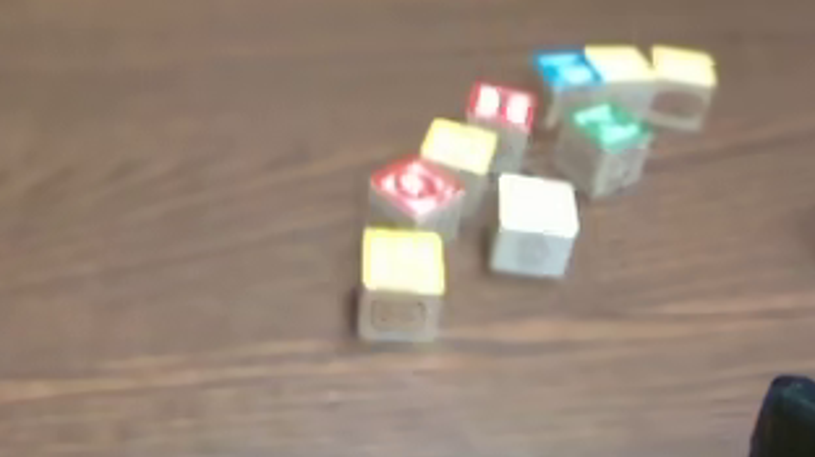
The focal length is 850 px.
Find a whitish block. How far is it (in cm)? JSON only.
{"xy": [400, 299], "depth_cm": 31.2}
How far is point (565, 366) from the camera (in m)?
0.321
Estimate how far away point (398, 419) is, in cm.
29.8
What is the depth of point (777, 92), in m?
0.485
